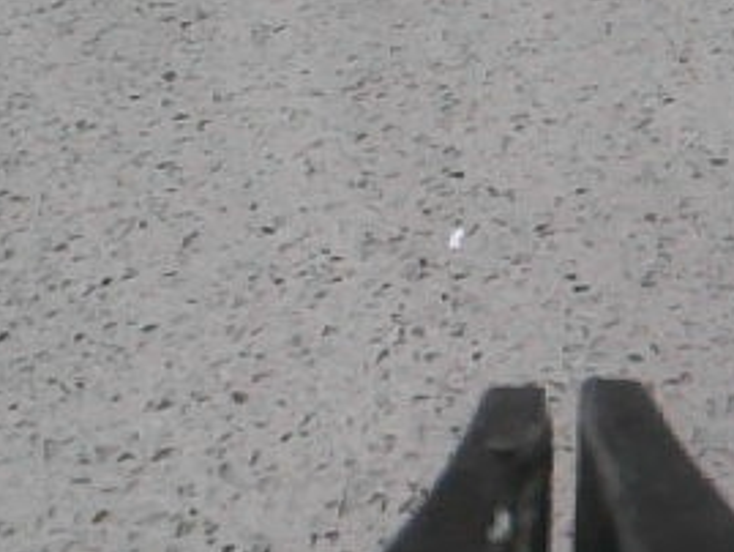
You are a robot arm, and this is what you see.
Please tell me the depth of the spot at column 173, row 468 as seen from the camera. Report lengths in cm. It's 19.3 centimeters away.
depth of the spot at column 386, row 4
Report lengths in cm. 28.9 centimeters.
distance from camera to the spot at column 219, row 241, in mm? About 233 millimeters.
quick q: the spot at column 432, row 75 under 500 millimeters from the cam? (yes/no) Yes.
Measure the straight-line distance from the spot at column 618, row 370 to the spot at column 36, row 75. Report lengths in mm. Roughly 156 millimeters.
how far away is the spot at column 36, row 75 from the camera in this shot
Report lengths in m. It's 0.292 meters away.
